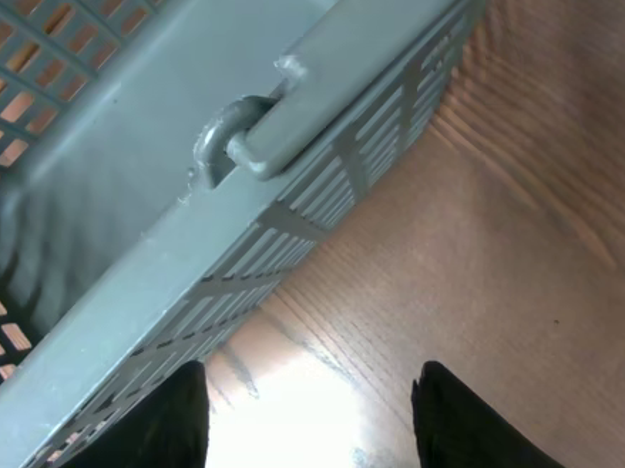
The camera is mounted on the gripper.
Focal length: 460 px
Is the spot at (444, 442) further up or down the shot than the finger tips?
down
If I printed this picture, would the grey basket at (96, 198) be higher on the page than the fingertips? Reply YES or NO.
YES
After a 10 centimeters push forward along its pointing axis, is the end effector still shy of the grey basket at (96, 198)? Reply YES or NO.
YES
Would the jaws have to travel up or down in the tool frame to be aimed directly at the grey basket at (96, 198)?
down
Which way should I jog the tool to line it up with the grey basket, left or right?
left
